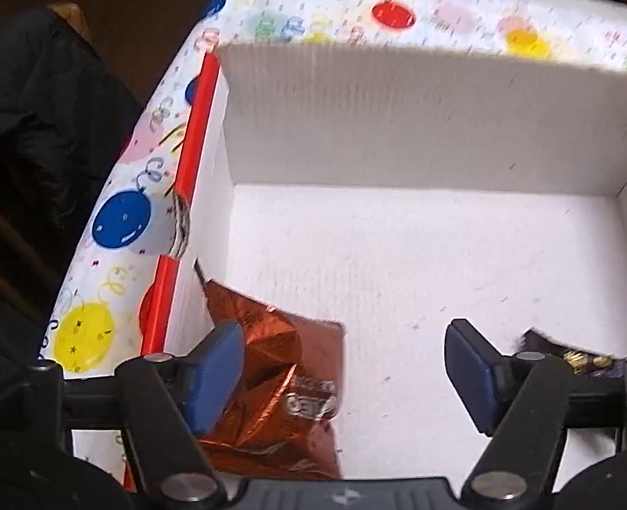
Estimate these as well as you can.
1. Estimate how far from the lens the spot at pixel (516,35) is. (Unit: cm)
44.1 centimeters
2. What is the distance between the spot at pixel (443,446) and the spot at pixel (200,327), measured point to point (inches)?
5.4 inches
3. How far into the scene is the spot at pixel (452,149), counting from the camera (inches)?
12.1 inches
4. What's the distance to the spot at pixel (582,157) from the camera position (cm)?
30.6 centimeters
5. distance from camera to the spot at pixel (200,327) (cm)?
23.5 centimeters
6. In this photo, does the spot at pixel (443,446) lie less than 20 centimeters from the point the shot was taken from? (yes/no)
no
